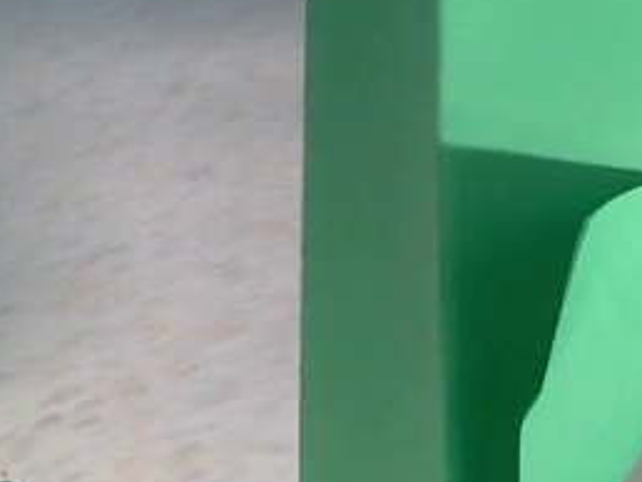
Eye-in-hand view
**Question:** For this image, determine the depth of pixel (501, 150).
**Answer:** Estimated at 5.7 inches.

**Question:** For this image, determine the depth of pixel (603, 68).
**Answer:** Estimated at 5.9 inches.

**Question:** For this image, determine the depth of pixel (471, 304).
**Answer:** Estimated at 5.7 inches.

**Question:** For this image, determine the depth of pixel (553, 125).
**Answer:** Estimated at 5.8 inches.

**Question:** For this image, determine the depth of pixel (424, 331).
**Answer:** Estimated at 5.9 inches.

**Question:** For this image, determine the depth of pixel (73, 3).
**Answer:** Estimated at 13.2 inches.

